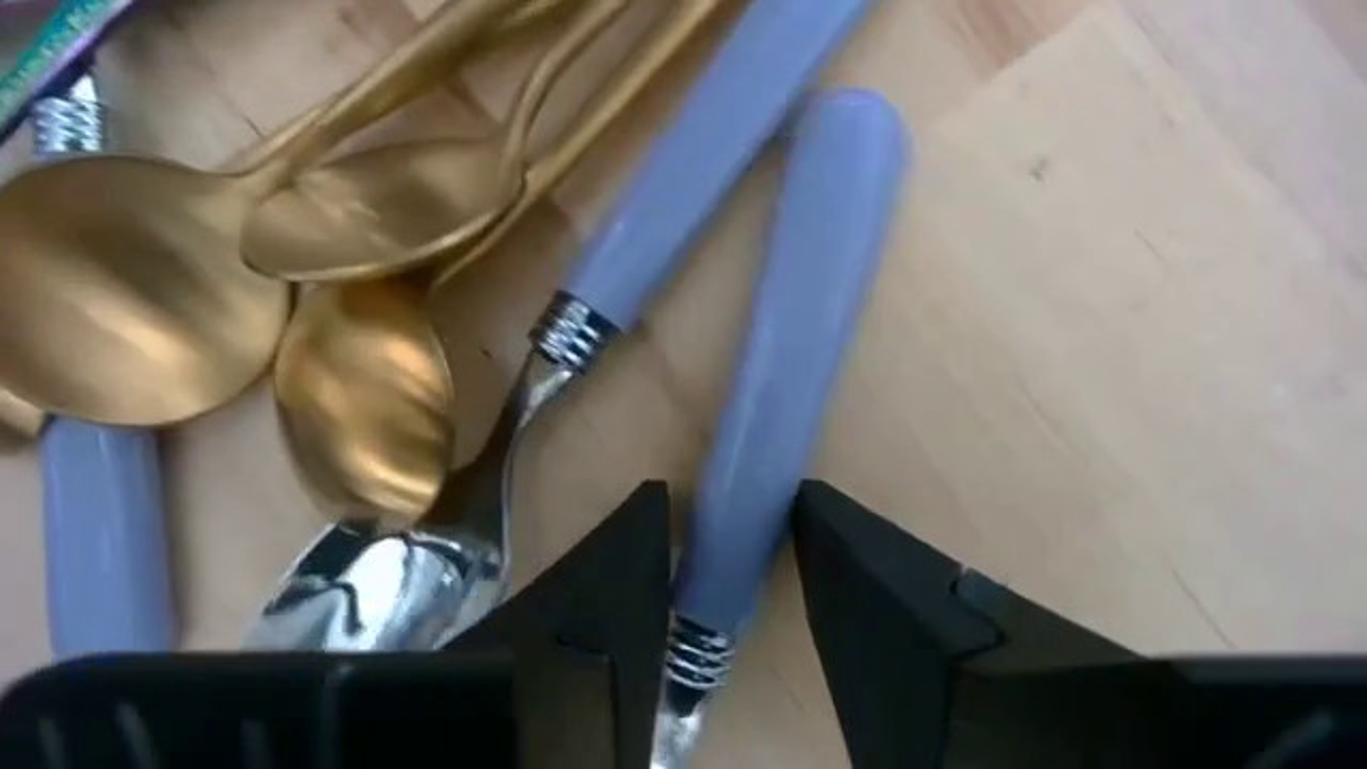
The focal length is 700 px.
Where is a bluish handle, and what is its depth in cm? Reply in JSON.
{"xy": [846, 163], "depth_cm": 9.4}
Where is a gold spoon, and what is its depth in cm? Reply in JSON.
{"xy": [364, 374], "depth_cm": 9.3}
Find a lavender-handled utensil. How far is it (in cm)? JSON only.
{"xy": [387, 590], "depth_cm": 9.4}
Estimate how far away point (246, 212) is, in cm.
9.6
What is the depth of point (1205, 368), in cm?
10.0
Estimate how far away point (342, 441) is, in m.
0.093
